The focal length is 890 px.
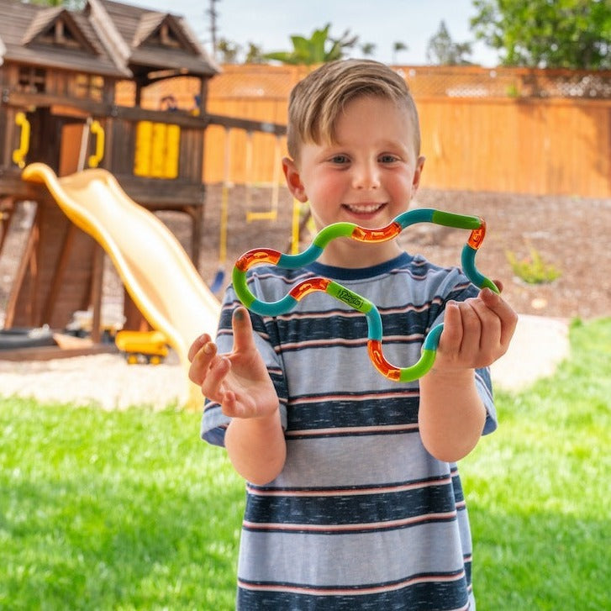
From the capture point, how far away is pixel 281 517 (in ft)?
5.14

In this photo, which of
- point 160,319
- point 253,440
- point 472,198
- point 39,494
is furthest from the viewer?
point 472,198

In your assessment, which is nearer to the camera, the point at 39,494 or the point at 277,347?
the point at 277,347

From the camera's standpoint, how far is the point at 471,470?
14.3ft

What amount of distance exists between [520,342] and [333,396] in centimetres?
815

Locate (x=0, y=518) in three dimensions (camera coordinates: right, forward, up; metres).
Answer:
(-1.20, 3.49, -0.83)

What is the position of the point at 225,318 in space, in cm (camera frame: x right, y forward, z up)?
(-14, 161, -2)

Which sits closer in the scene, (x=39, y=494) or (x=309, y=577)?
(x=309, y=577)

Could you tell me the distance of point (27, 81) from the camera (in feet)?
36.3

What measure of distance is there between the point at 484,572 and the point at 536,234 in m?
14.6

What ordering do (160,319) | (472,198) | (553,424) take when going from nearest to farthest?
1. (553,424)
2. (160,319)
3. (472,198)

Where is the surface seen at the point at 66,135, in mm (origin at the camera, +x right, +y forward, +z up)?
(-2664, 9938, 1895)

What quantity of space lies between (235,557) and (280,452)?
5.98 ft

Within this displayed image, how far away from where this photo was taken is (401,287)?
1.59 m

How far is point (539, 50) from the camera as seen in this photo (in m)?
21.9

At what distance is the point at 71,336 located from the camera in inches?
360

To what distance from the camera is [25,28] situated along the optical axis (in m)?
9.72

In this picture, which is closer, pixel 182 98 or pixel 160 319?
pixel 160 319

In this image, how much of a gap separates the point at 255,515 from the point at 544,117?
64.3 ft

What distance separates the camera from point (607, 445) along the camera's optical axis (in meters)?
4.92

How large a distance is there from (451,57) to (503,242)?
1101 inches

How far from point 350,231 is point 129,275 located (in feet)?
19.3

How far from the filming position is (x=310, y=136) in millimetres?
1550
